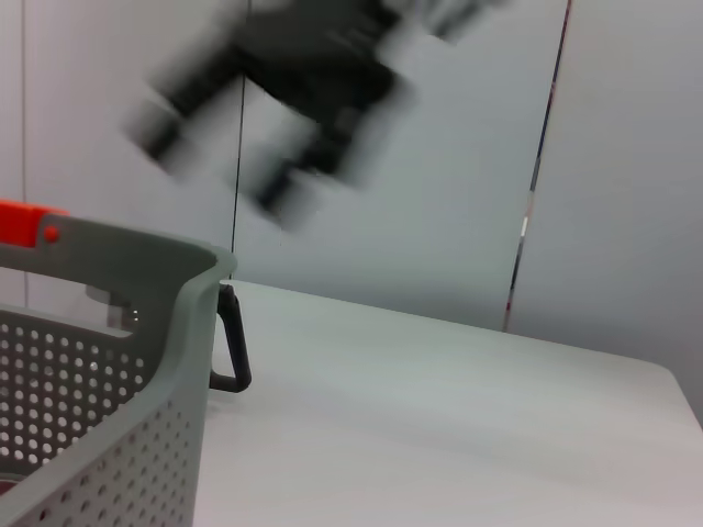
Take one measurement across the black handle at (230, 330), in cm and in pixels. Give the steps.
Real size ≈ 9.3 cm
Opposite edges: (230, 287), (230, 392)
Apparent size = 392 - 287 = 105 px
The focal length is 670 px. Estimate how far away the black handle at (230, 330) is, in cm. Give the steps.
Distance = focal length · real size / apparent size = 670 · 9.3 / 105 = 59.3 cm
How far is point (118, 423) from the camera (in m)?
0.24
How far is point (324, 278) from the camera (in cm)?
93.9
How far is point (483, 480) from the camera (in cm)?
51.9
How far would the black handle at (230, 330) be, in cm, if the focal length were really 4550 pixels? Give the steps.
Distance = focal length · real size / apparent size = 4550 · 9.3 / 105 = 403.0 cm
